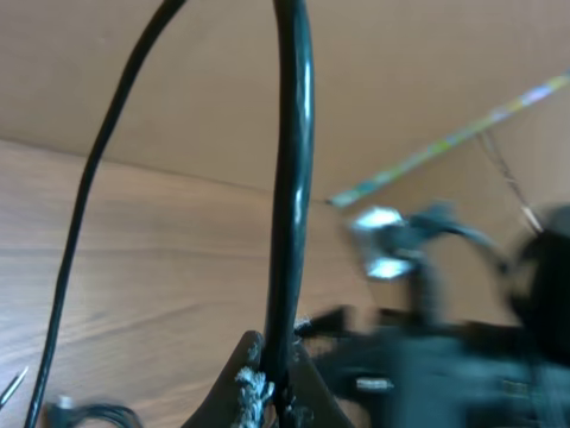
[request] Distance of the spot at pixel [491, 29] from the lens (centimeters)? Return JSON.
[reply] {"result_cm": 63.2}
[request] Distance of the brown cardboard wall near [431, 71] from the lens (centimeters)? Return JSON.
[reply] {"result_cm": 69.2}
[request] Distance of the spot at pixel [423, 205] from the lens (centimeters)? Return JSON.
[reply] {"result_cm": 103.4}
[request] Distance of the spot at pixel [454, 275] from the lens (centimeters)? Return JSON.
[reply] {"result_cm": 96.6}
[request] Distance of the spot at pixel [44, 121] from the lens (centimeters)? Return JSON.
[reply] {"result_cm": 52.0}
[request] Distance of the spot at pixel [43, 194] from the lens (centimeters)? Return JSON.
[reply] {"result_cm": 52.9}
